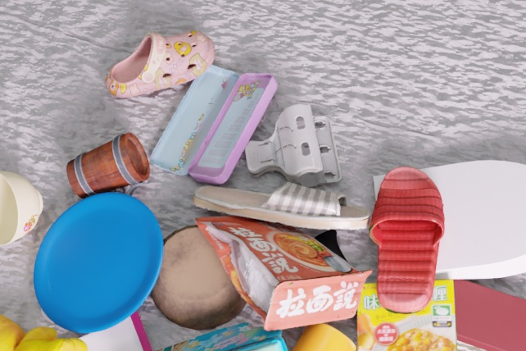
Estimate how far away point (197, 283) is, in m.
1.09
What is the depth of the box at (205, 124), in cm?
123.4
